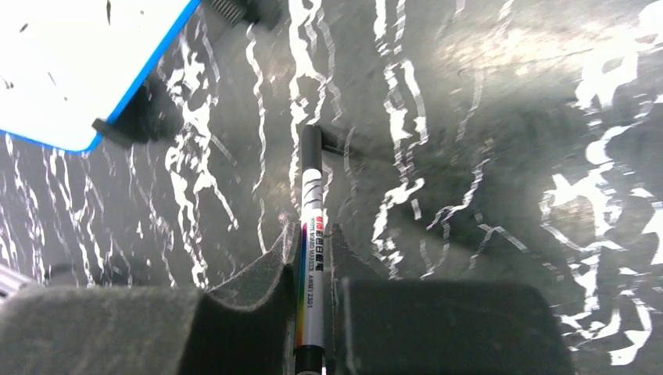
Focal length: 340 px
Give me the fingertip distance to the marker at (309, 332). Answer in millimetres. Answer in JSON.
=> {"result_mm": 50}
